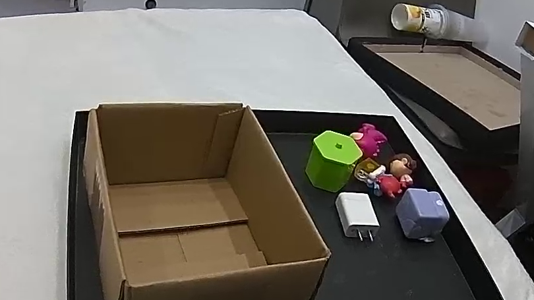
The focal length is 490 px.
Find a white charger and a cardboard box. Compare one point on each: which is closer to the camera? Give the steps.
White charger: pixel (356, 213), depth ≈ 52.1 cm
Cardboard box: pixel (210, 243), depth ≈ 46.9 cm
Compare the depths: 46.9 < 52.1
Closer to the camera: cardboard box
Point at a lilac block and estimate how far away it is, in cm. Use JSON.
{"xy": [422, 213], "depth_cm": 51.0}
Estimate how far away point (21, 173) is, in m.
0.496
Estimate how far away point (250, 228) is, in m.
0.489
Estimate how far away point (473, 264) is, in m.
0.504
